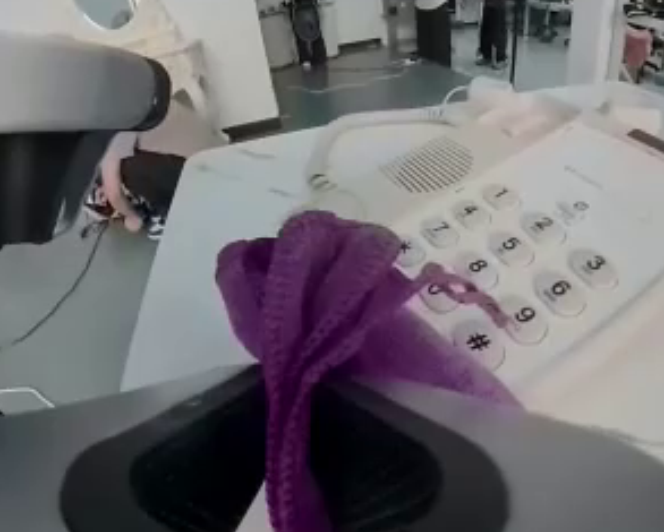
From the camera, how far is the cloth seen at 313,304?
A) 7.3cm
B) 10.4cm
B)
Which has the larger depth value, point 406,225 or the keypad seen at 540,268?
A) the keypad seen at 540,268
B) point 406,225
B)
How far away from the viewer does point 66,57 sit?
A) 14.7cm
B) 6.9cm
B)
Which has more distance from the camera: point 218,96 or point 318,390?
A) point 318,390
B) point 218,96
B)
